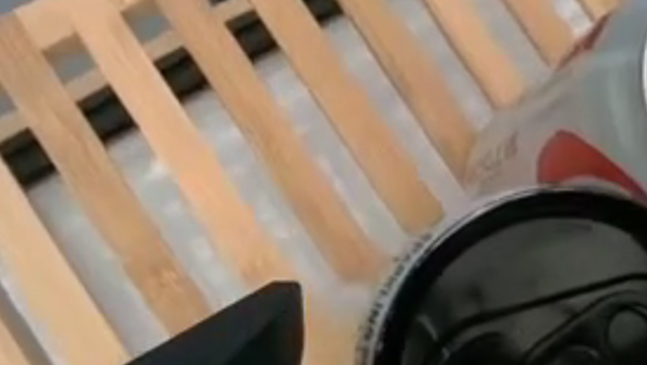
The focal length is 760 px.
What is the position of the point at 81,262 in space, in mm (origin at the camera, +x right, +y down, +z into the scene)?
(-73, 25, 249)

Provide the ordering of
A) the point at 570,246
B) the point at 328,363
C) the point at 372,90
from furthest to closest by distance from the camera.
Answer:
the point at 372,90 > the point at 328,363 > the point at 570,246

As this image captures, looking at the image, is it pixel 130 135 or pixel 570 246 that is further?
pixel 130 135

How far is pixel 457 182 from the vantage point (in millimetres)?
260

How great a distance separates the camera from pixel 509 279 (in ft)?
0.333

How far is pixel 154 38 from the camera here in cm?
26.8

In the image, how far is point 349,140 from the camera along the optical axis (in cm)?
25.7

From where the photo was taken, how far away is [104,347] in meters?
0.241

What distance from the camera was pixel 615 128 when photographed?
0.499 ft

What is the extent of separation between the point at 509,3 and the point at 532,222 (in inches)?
7.46

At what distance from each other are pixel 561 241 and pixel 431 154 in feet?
0.548

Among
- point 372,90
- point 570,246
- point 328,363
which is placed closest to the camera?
point 570,246

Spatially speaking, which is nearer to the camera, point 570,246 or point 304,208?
point 570,246

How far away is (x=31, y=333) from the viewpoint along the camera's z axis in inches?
9.49

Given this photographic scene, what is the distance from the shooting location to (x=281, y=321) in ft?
0.317

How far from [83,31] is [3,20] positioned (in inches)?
0.93

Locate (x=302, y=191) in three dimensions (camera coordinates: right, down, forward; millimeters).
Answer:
(-6, 3, 253)

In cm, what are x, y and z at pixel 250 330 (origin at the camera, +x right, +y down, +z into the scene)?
(-0.8, 1.7, 9.0)

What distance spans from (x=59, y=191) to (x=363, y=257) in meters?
0.097

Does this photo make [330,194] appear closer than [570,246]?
No

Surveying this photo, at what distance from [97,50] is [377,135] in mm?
93

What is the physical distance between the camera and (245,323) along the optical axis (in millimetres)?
91

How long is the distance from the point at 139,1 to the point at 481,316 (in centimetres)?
19.5
